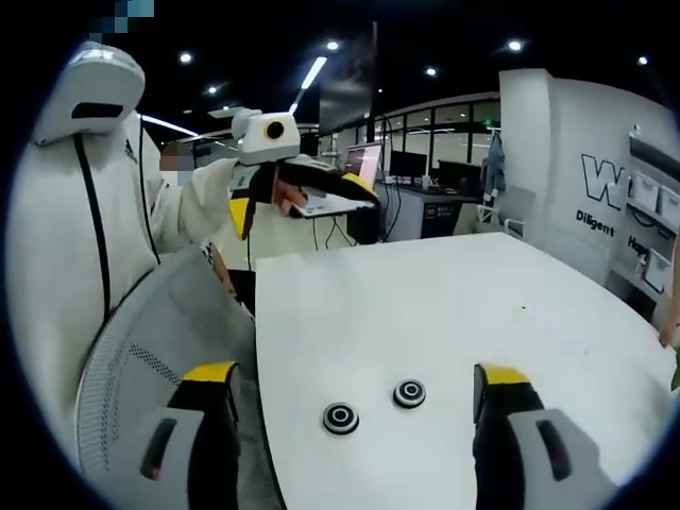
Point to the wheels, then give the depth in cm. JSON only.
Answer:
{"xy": [340, 418], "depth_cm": 21.9}

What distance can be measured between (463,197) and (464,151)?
1.74 meters

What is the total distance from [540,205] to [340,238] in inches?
97.29

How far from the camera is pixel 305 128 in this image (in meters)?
4.69

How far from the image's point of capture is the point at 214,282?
33.1 cm

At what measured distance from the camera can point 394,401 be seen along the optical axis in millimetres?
254

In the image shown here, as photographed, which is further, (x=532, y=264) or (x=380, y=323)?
(x=532, y=264)

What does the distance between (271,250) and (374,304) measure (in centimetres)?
238.5

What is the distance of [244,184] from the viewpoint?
0.21 meters

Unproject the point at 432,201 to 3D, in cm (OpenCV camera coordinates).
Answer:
(85.5, -61.7, 215.3)

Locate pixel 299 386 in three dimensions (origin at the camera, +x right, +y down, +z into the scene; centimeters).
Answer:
(-7.2, 17.8, 27.9)

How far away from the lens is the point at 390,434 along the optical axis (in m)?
0.21

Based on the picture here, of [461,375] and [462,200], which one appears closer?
[461,375]

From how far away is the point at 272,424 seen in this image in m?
0.22

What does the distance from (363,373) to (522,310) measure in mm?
418

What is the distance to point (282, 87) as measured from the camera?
10.511 feet

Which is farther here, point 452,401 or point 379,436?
point 452,401

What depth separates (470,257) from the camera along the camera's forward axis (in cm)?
70.1
